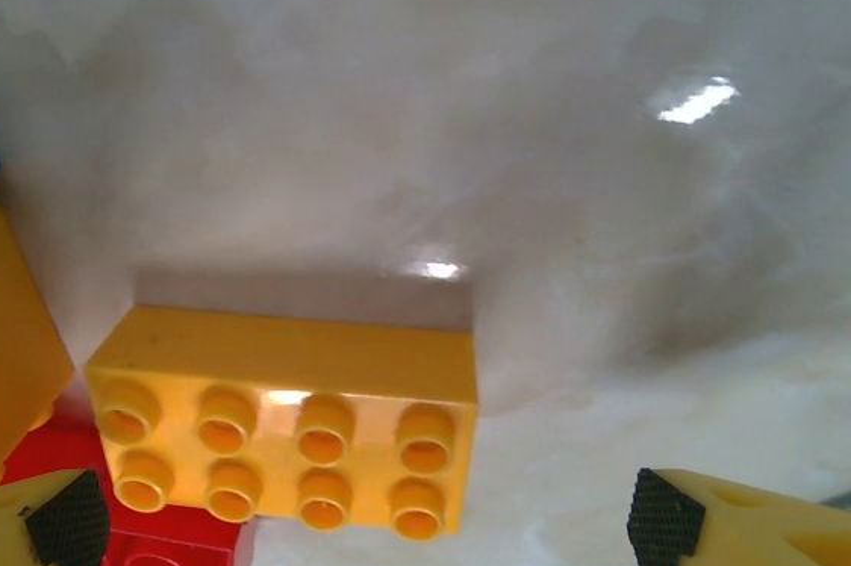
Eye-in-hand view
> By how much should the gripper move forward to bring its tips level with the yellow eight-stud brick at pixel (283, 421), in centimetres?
0.8 centimetres.
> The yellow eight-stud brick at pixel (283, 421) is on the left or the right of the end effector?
Left.
